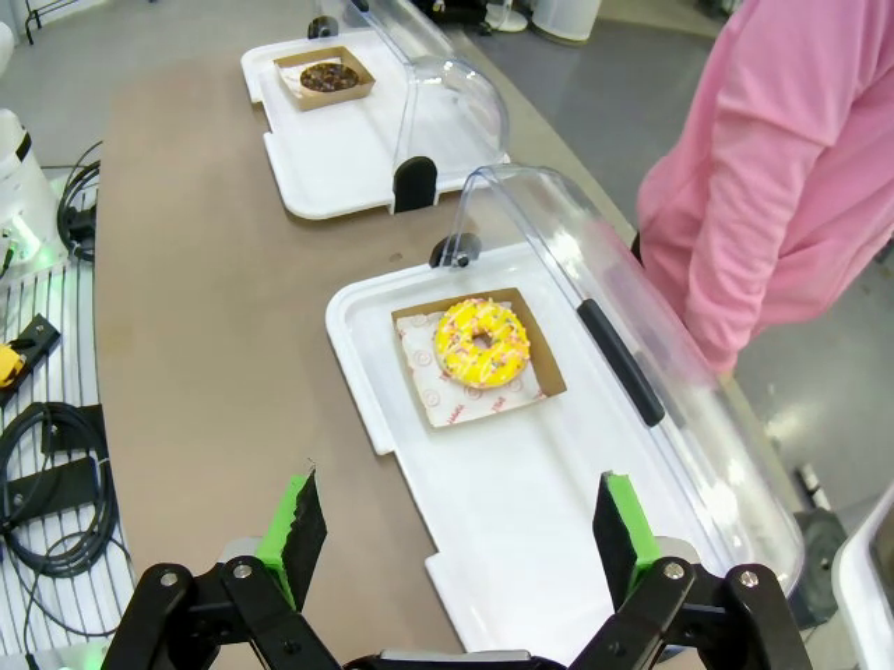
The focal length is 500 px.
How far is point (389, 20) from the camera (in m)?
0.523
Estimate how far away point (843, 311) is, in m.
2.081
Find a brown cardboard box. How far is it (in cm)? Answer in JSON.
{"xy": [551, 383], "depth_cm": 49.2}
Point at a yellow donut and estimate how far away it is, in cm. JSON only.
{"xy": [482, 369], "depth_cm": 48.1}
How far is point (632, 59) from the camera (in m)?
2.875
